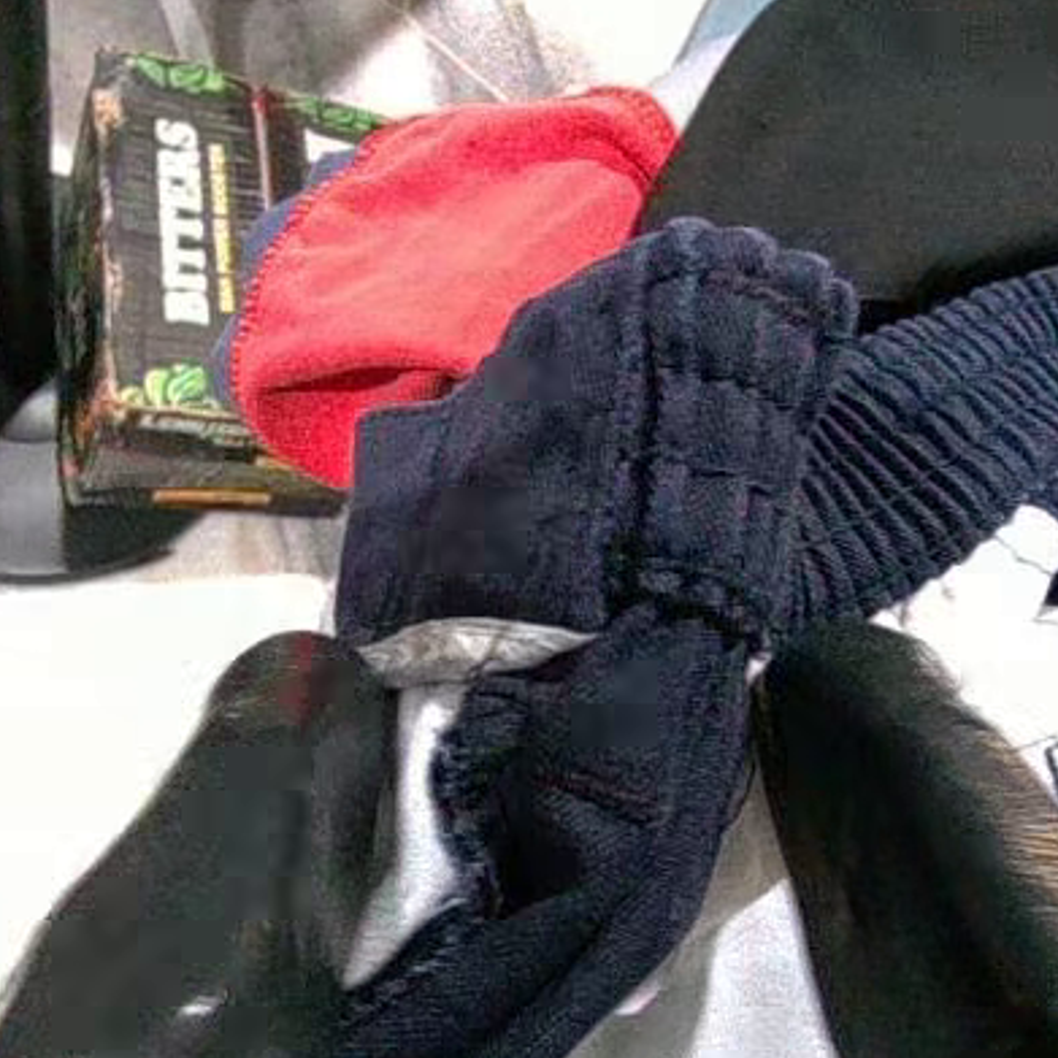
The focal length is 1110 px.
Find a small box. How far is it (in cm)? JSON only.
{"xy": [188, 150], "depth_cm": 64.4}
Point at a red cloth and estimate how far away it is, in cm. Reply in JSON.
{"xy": [469, 209], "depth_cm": 19.2}
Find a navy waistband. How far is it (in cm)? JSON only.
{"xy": [680, 428], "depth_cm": 9.6}
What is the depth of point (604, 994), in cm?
8.8
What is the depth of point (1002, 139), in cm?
18.5
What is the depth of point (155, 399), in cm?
59.3
